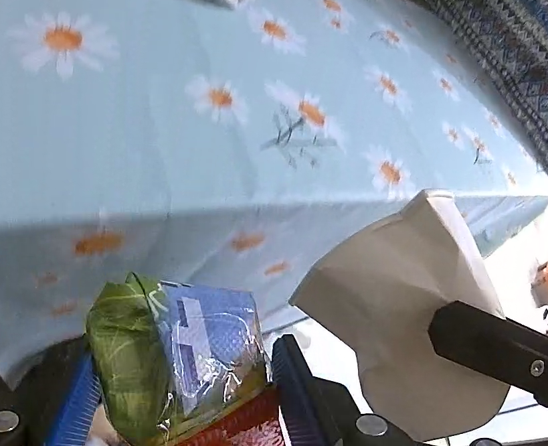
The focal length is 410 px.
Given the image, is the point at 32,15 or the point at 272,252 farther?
the point at 272,252

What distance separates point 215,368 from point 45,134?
14.2 cm

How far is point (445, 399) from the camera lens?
0.438ft

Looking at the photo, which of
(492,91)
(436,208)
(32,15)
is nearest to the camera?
(436,208)

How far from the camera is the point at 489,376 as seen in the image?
4.62 inches

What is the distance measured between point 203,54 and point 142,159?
0.110m

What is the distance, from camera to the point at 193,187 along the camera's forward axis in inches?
8.06

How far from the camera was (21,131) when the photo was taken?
16.6cm

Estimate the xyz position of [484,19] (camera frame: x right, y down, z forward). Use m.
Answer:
(0.463, -0.422, 0.715)

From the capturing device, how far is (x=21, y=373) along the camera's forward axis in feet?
1.372

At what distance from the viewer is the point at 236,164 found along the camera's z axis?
9.01 inches

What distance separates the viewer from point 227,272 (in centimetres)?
32.6

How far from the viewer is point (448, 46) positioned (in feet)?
2.220

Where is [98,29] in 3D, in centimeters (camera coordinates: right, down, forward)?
(-10.6, -12.6, 22.6)

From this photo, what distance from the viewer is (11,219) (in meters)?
0.146

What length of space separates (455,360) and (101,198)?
0.520 ft

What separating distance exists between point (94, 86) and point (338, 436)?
0.206 metres

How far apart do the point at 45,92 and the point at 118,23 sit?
8.7cm

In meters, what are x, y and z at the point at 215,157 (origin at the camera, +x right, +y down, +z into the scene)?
(-0.032, -0.036, 0.222)

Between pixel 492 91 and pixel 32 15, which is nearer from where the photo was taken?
pixel 32 15

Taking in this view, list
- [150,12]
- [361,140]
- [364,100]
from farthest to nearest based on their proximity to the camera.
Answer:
[364,100] > [361,140] > [150,12]

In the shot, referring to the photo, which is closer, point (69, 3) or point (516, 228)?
point (69, 3)

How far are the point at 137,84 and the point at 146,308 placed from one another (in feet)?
0.533
